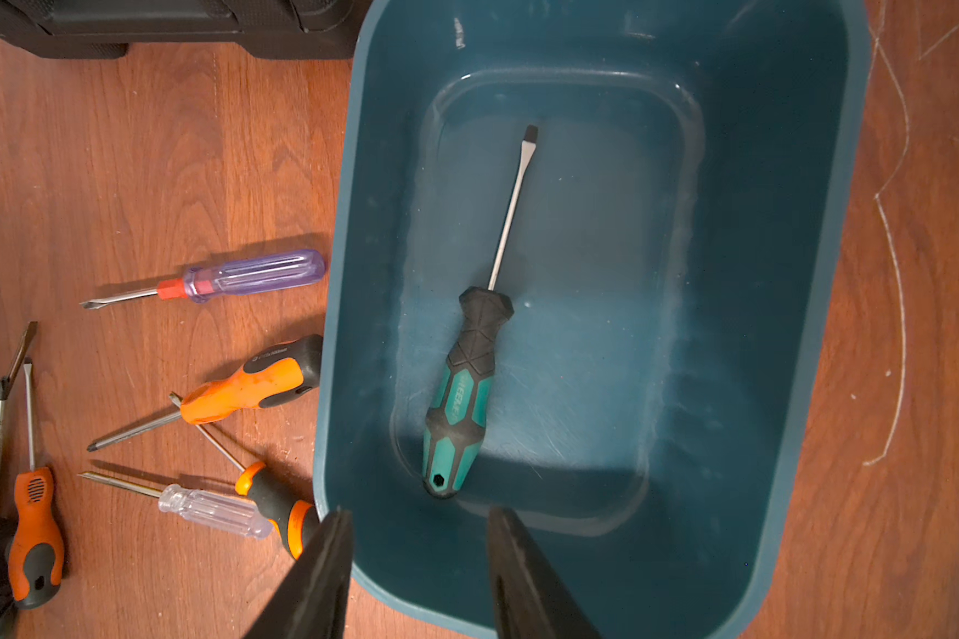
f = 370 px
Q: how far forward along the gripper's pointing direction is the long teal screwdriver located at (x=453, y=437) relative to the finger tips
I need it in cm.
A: 7.2 centimeters.
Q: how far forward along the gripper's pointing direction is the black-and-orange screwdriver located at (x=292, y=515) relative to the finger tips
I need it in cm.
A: 7.7 centimeters.
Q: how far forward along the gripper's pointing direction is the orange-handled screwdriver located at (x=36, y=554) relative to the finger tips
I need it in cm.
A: 9.2 centimeters.
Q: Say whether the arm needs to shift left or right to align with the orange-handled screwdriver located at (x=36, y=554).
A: Left.
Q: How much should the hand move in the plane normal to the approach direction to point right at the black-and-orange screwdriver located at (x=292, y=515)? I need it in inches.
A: Left: 3.0 inches; down: 3.6 inches.
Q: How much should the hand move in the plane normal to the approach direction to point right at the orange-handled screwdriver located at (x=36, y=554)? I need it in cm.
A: Left: 26.2 centimeters; down: 15.0 centimeters.
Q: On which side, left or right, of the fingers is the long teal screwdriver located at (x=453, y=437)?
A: Right.
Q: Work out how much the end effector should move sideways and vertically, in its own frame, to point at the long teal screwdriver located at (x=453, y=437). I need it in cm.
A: Right: 1.1 centimeters; down: 3.5 centimeters.
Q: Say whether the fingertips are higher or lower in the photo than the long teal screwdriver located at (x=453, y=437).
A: Lower.
